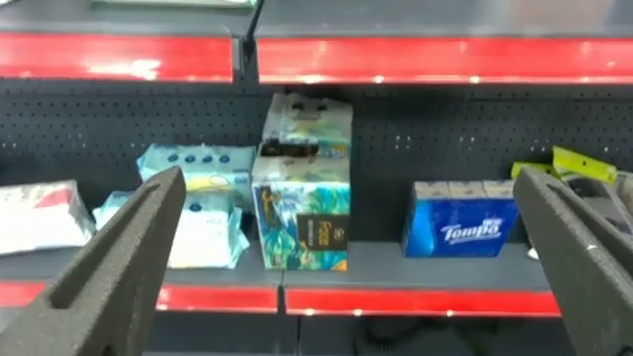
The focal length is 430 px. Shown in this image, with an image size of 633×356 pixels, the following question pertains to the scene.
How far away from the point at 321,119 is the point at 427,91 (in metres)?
0.218

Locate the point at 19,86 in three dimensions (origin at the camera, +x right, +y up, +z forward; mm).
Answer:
(-539, 166, 793)

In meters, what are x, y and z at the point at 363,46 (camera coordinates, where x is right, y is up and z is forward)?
(0.043, 0.121, 0.407)

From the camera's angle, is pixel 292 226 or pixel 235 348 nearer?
pixel 292 226

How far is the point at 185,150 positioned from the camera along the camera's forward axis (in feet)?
2.674

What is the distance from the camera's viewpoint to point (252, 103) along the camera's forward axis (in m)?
0.792

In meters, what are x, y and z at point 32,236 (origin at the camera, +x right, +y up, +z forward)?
(-0.512, -0.106, 0.775)

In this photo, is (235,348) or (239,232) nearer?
(239,232)

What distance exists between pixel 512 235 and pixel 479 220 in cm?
14.2

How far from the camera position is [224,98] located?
2.589 feet

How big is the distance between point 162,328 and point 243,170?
1.717ft

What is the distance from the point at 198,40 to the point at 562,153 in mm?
682

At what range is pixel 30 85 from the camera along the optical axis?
788 millimetres

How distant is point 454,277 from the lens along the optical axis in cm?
68.6

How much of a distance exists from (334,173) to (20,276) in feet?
2.010

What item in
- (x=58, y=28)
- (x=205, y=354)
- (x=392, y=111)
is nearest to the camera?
(x=58, y=28)

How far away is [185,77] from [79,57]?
4.25 inches

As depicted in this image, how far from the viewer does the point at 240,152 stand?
0.813 metres

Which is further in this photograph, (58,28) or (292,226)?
(292,226)

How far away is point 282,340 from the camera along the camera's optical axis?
101.1 cm

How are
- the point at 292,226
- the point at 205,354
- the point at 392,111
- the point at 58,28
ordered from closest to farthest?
the point at 58,28, the point at 292,226, the point at 392,111, the point at 205,354

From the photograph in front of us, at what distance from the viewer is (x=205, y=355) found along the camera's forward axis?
3.254ft

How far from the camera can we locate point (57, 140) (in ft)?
2.810
